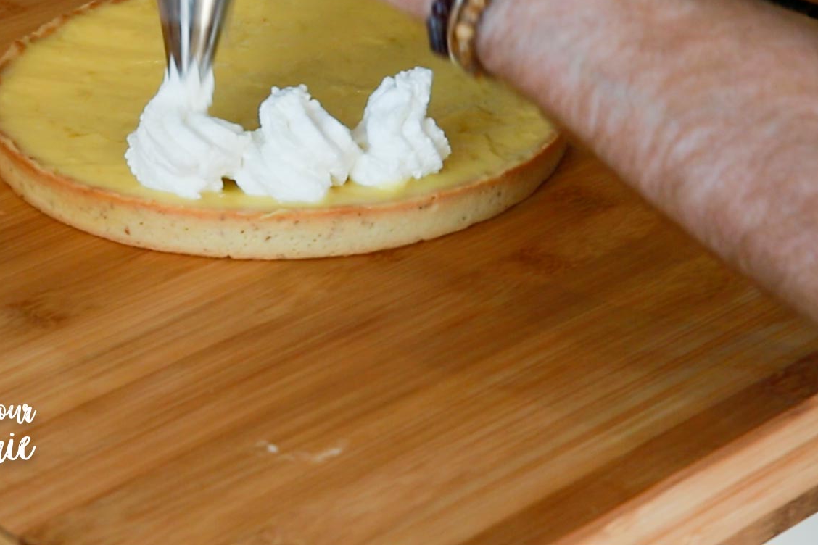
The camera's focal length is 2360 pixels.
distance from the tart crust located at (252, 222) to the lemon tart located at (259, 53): 0.147 meters.
